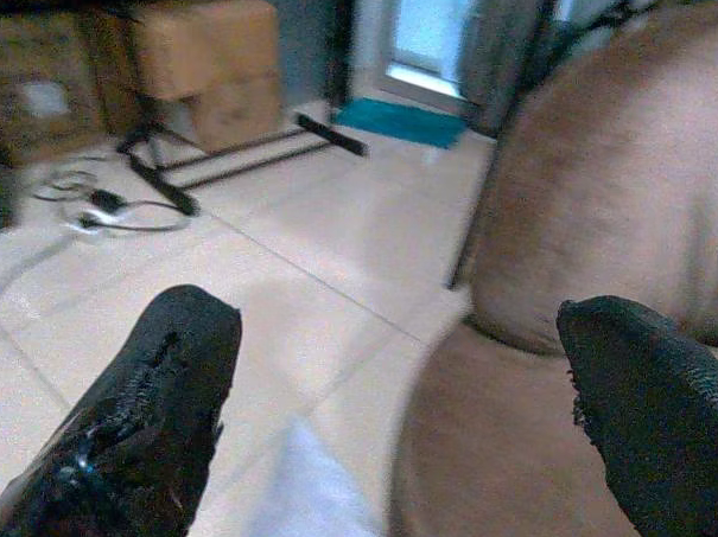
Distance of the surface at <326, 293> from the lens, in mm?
1089 mm
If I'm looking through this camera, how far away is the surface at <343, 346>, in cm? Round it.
97 cm
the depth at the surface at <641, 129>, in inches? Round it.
16 in
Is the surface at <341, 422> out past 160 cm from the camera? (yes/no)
no
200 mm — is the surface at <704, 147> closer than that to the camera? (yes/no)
no
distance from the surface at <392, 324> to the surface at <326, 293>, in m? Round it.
0.17 m
